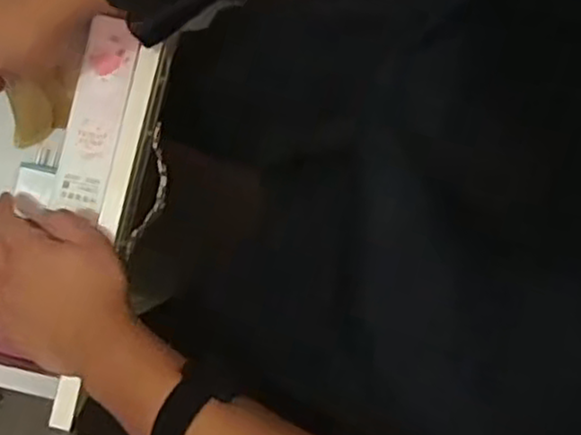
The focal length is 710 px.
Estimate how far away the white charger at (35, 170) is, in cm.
59.6
